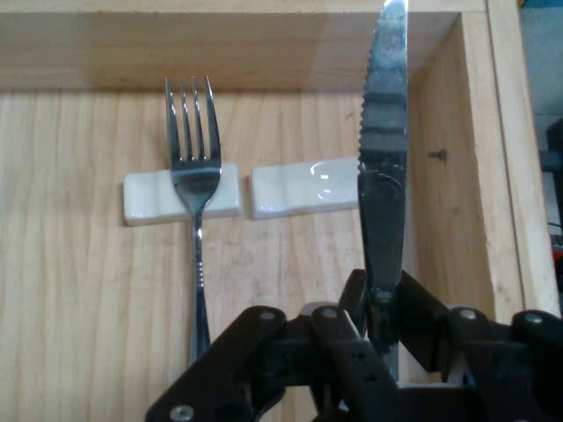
Checking: how far is the steel knife at (x=383, y=175) from my camera right now?
[1] 0.167m [2] 0.770m [3] 0.278m [4] 0.463m
=> 1
does the fork at (x=193, y=175) exceed 0.24m in distance from the camera
[1] Yes [2] No
=> 1
Taking 0.6m as the threshold, is the spot at pixel (x=215, y=114) beyond it from the camera?
[1] Yes [2] No
=> 2
Distance between the steel knife at (x=383, y=175) and the fork at (x=193, y=175) please
[1] 0.283m [2] 0.196m
=> 2
From where the camera stands, is the spot at pixel (x=358, y=404) or the spot at pixel (x=253, y=85) closer?
[1] the spot at pixel (x=253, y=85) [2] the spot at pixel (x=358, y=404)
=> 2
Measure how far the spot at pixel (x=160, y=17) and the spot at pixel (x=230, y=45) are from each other.
[1] 0.028m [2] 0.076m [3] 0.124m [4] 0.046m
=> 4
Checking: how far is the spot at pixel (x=160, y=17) from my camera right now?
[1] 0.212m [2] 0.423m [3] 0.300m
=> 3
